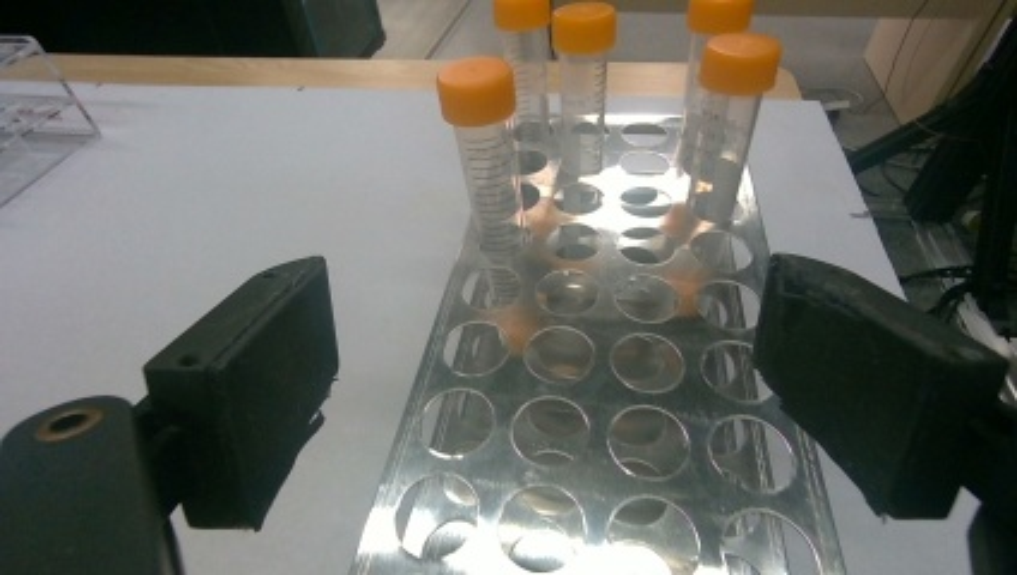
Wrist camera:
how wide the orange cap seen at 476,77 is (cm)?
2.0 cm, roughly.

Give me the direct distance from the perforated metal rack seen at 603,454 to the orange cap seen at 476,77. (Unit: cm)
I get 10.1 cm.

